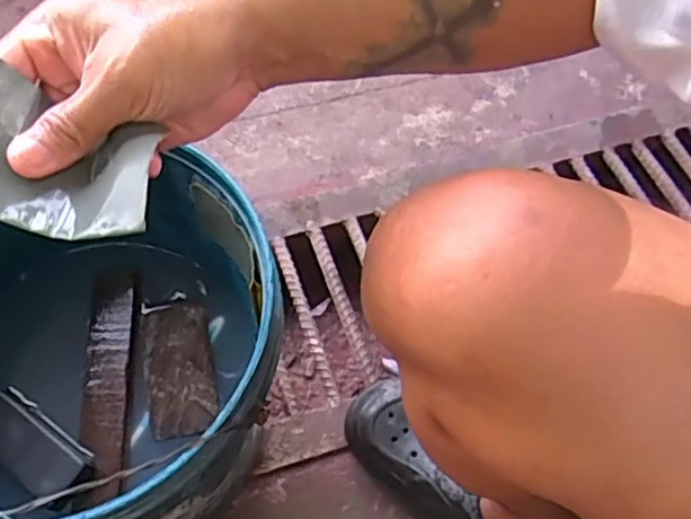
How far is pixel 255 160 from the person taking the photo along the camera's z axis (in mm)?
933

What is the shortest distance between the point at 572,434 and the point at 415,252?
11.8cm

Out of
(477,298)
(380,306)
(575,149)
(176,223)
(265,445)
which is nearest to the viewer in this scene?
(477,298)

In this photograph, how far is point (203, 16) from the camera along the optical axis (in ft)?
1.005

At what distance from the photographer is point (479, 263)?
12.51 inches

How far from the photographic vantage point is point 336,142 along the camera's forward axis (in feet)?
3.176

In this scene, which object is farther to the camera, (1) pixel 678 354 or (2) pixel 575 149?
(2) pixel 575 149

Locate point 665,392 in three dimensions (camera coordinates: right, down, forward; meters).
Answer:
(0.156, 0.065, 0.338)

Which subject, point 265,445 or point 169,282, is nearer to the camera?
point 169,282

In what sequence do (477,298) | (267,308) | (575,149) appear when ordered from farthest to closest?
(575,149)
(267,308)
(477,298)

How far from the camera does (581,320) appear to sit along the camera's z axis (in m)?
0.320

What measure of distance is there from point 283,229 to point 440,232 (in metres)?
0.546

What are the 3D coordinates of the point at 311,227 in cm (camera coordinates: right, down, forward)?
(-4.4, -4.2, 87.0)

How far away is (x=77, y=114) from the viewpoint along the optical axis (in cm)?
29.0

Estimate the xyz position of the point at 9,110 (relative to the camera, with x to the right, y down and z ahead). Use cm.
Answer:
(-15.5, -6.9, 30.2)

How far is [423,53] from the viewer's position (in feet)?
1.203

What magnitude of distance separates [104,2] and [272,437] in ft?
1.738

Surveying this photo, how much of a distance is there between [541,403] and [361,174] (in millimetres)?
634

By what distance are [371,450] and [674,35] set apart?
499 mm

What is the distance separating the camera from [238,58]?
32.6cm

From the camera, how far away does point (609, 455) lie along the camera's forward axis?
0.344m

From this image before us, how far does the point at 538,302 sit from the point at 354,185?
0.607m

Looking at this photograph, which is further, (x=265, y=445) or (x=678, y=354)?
(x=265, y=445)
